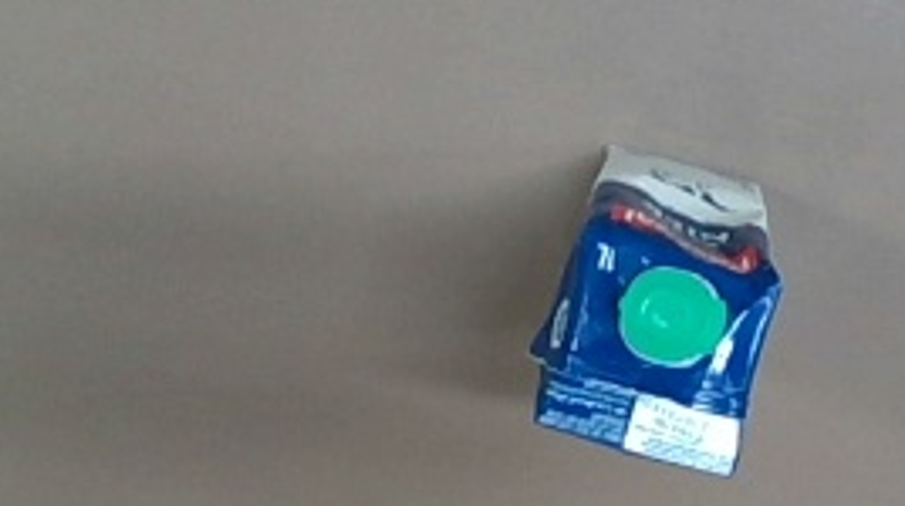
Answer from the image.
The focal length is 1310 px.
estimated depth of the green cap @ <673, 322> = 44 cm
the green cap @ <673, 322> width, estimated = 4 cm
